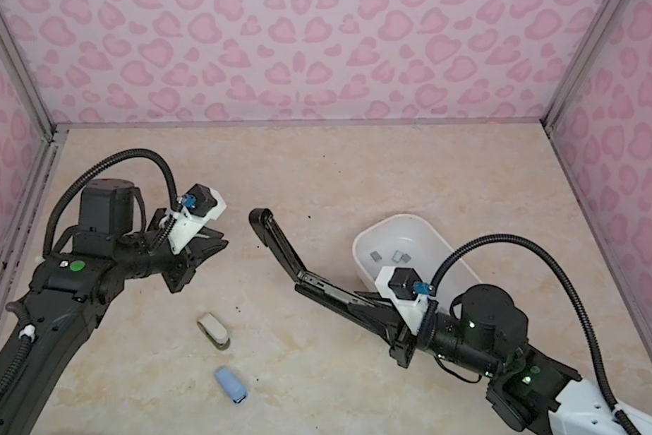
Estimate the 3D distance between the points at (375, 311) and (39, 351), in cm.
42.2
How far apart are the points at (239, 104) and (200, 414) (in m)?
0.671
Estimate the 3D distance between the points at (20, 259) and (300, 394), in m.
0.600
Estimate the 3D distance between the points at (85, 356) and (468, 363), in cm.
60.7
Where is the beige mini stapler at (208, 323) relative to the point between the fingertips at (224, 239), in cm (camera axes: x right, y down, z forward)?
-3.7, 15.8, 12.0
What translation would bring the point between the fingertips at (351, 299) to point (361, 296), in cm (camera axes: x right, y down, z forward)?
1.4, -0.6, -1.0
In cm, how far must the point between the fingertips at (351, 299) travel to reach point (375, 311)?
5.3
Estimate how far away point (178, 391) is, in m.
0.854
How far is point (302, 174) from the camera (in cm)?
113.8
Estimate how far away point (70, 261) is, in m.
0.576
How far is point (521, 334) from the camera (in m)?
0.603
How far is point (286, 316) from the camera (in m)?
0.939
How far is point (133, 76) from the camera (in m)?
1.168
